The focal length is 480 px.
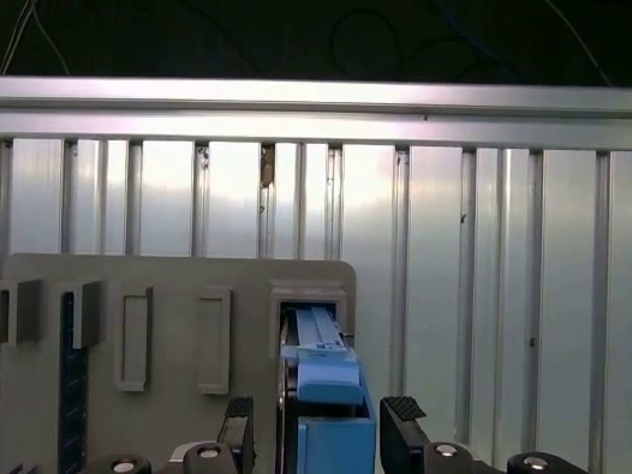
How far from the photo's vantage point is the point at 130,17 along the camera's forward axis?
3.620 ft

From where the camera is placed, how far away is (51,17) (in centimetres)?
109.8

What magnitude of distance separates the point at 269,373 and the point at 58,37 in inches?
45.60

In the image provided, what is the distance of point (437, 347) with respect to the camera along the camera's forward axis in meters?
0.29

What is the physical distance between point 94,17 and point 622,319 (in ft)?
4.01

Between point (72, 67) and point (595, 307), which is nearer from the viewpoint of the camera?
point (595, 307)

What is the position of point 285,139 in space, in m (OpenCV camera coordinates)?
(-0.019, -0.058, 0.286)

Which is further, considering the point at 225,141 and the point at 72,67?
the point at 72,67

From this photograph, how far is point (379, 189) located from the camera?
0.941 feet

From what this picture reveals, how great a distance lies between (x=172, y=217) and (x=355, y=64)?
37.08 inches

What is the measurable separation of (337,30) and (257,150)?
0.94 metres

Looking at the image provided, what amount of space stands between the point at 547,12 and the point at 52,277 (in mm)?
1239

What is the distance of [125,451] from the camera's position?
0.893ft

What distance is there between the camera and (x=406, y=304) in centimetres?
28.7

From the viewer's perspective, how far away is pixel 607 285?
29.1 centimetres

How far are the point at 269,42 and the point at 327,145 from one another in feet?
3.04

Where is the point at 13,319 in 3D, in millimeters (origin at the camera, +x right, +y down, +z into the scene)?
(-163, 45, 247)

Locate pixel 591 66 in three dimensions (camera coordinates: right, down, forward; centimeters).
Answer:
(64.6, -40.0, 114.2)

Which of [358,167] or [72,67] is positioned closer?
[358,167]

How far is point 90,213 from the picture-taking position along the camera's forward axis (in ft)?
0.92

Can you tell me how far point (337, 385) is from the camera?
0.427 ft
